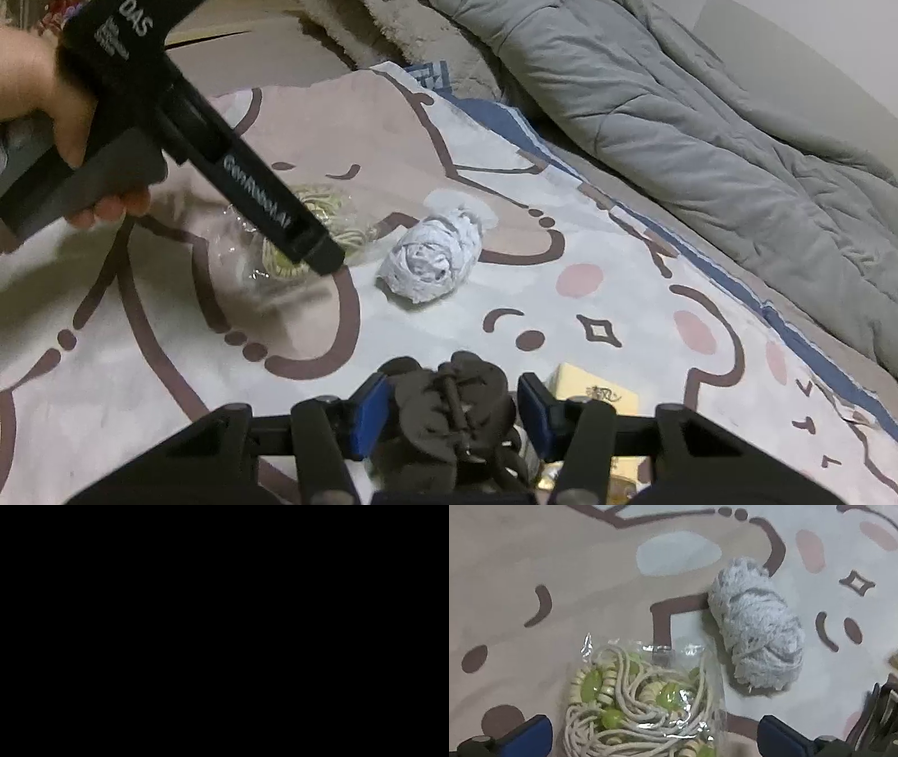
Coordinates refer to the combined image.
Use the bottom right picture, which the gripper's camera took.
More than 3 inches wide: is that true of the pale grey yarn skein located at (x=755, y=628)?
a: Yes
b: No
b
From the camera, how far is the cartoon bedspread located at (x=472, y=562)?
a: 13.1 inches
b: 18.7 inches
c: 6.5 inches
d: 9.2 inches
d
